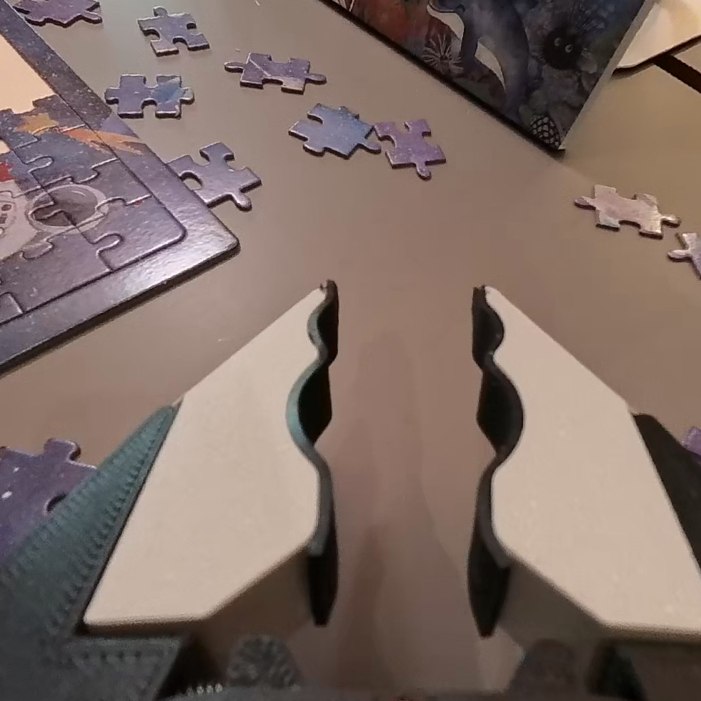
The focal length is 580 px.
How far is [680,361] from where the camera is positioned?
211mm

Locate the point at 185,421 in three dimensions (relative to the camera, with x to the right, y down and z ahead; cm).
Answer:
(-2.5, 1.1, 9.4)

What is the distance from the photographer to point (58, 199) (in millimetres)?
240

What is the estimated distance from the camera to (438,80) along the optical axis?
305 millimetres

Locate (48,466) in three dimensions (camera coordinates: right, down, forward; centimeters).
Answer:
(-8.7, 3.4, 18.0)

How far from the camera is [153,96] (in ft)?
0.92

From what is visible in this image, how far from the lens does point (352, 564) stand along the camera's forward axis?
0.17 m

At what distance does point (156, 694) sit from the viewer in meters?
0.06

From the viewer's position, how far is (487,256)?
23.6cm

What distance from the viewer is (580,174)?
0.27 metres

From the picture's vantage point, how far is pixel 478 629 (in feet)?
0.52
